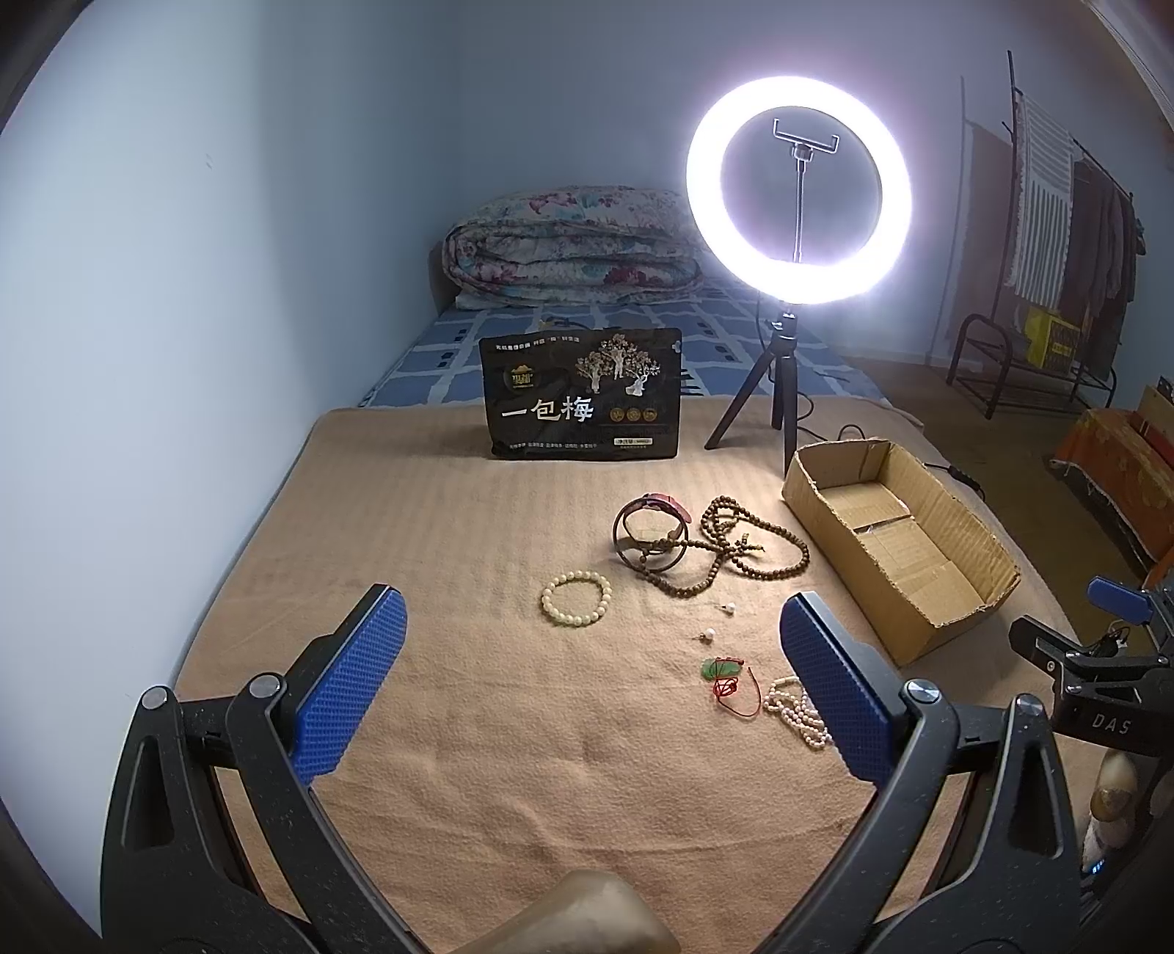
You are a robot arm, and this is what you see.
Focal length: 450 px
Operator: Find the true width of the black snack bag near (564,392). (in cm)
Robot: 16.0 centimetres
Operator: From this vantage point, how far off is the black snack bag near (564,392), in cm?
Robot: 54.7 centimetres
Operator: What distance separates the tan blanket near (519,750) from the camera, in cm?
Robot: 27.2 centimetres
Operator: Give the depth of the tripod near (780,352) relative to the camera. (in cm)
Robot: 49.9 centimetres
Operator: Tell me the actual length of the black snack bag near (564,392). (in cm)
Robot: 23.7 centimetres
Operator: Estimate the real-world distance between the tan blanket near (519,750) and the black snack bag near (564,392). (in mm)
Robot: 400 millimetres
